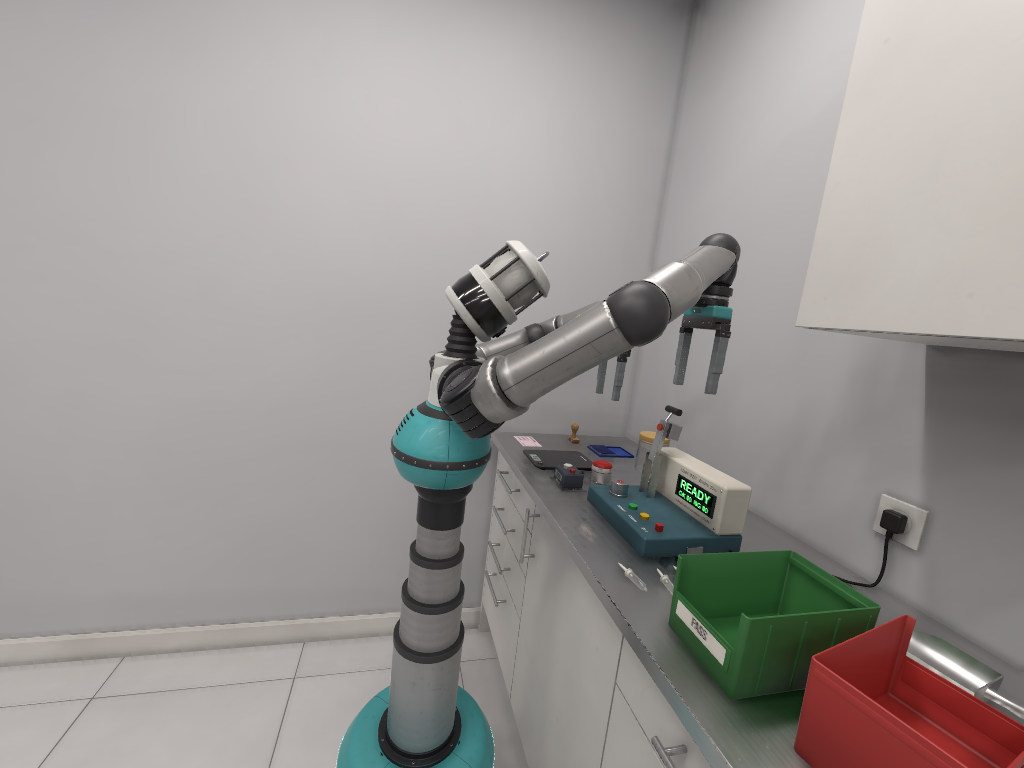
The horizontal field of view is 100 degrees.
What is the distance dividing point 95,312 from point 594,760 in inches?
73.22

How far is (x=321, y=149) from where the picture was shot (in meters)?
1.450

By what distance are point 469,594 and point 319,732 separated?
69.5cm

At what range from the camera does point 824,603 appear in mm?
691

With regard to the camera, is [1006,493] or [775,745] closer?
[775,745]

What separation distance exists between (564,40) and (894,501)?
1.757 metres

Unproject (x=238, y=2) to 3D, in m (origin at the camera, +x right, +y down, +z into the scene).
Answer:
(-0.842, -1.174, 1.325)

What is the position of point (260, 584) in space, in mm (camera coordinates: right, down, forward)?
(-969, 772, 1659)

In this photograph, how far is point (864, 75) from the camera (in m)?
0.685

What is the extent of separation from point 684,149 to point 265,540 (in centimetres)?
219.6

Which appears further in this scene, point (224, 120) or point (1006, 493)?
point (224, 120)

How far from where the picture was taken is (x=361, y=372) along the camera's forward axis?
63.42 inches

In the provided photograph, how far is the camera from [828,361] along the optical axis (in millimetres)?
1052

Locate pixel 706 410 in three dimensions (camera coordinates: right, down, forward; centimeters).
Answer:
(65.4, 8.9, 144.8)

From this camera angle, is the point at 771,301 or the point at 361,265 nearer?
the point at 771,301

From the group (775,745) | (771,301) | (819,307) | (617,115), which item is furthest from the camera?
(617,115)

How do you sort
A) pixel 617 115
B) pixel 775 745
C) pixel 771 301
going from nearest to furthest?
1. pixel 775 745
2. pixel 771 301
3. pixel 617 115

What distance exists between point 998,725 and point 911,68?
87.2 centimetres

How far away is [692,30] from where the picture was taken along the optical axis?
1.670 metres

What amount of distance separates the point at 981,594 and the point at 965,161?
727 millimetres

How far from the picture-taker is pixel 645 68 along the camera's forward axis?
1670mm

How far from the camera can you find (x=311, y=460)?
1623 mm

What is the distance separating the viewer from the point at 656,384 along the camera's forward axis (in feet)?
5.692
